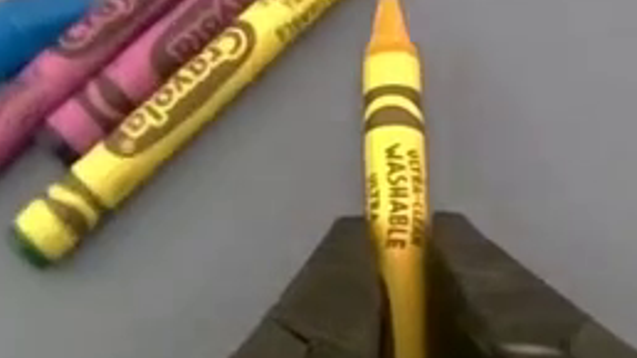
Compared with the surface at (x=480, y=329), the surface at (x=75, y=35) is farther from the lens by 5 cm.
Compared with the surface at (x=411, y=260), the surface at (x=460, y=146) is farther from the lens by 2 cm.
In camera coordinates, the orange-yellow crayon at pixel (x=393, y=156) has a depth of 11 cm.
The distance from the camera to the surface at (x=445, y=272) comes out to 9 cm.
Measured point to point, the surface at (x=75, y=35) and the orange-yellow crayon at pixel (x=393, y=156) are 6 cm apart.
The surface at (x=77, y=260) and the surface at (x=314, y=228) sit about 4 cm from each other.
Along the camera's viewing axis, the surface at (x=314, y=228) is 12 cm out.
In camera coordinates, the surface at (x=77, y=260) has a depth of 12 cm.
